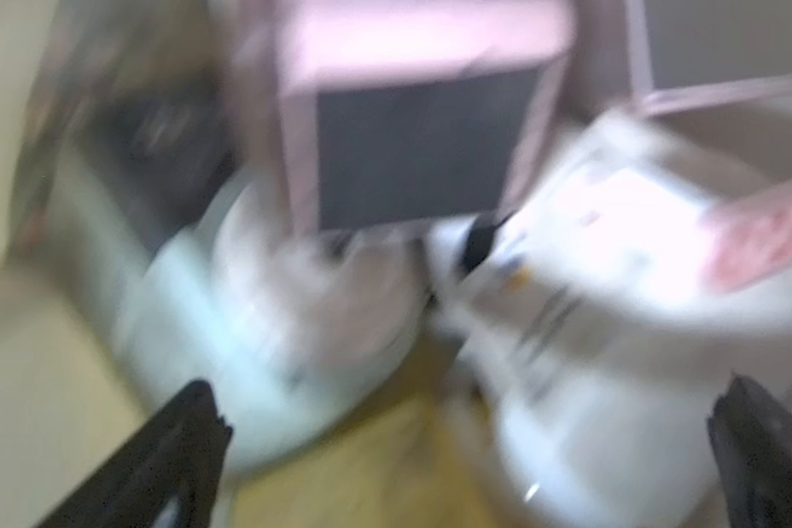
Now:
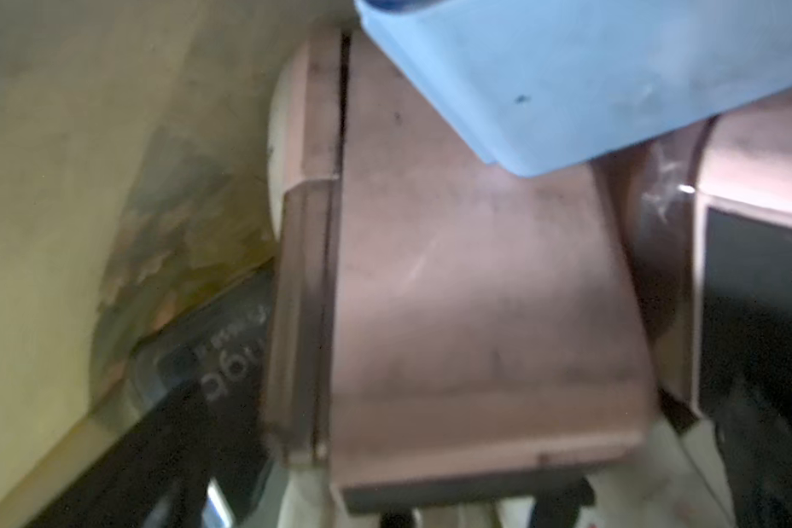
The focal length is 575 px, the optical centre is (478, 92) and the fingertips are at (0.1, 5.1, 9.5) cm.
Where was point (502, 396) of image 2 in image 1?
[442, 5]
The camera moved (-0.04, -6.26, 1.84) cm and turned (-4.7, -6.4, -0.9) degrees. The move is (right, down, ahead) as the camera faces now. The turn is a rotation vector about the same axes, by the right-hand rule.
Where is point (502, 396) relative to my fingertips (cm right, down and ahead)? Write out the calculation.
Match in image 1: (442, 5)
Lens distortion: small
Without the rotation = (442, 5) rotated by (4.7, 6.4, 0.9) degrees = (508, -44)
Shift in y = -44 - 396 = -440 px
Pixels from centre = -44 - 92 = -136 px
Depth = (focal length × move down - pixels from centre × move ahead) / shift = (575 × (-6.26) - (-136) × 1.84) / (-440) = (-3599.5 - (-250.24)) / (-440) = -3349.26 / (-440) = 7.6 cm
Right of the camera ≈ 0.3 cm
Down from the camera ≈ 3.8 cm
From the fingertips = (right, down, depth) - fingertips = (0.3, 3.8, 7.6) - (0.1, 5.1, 9.5) = (0.2, -1.3, -1.9) cm
Would closing now pinch that exact spot? no
